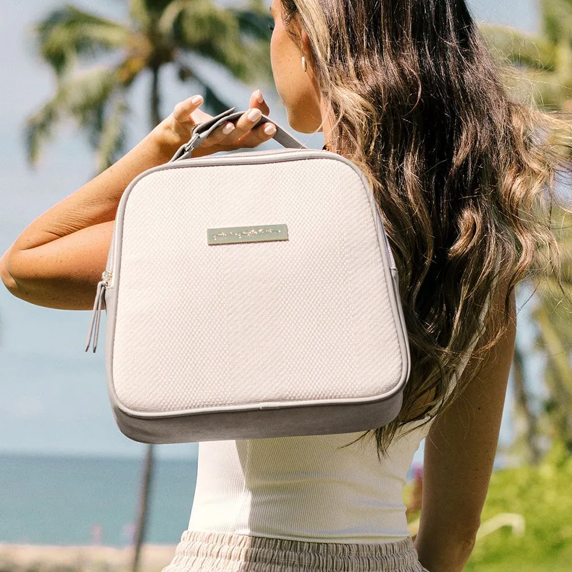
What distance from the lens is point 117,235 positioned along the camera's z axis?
54.5 inches

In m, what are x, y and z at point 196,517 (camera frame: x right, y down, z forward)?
(-0.11, 0.29, 1.50)

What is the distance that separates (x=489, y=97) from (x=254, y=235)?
45 cm

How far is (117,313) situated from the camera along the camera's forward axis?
1339 mm

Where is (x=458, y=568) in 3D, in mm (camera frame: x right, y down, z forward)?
(269, 440, 1850)

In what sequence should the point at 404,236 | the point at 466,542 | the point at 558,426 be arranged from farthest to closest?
the point at 558,426 > the point at 466,542 > the point at 404,236

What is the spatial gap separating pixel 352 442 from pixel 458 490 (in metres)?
0.40

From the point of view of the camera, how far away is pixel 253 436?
131cm

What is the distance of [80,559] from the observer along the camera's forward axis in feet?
95.6

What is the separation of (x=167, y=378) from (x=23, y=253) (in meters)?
0.43

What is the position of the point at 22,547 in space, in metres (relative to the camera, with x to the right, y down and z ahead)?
(-10.77, 10.67, 48.00)

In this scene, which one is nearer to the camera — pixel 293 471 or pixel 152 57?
pixel 293 471

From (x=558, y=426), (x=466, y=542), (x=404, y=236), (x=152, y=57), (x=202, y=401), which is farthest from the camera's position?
(x=558, y=426)

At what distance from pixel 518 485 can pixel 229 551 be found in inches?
799

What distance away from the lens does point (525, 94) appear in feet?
5.79

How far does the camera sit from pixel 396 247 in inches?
59.4

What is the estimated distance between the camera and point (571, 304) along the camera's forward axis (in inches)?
75.8

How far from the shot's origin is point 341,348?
1.33 m

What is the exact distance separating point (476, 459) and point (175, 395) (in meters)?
0.64

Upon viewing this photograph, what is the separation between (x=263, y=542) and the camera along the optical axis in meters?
1.44

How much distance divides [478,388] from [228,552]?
46 centimetres

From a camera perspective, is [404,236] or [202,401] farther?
[404,236]

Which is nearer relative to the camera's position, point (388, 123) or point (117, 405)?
point (117, 405)
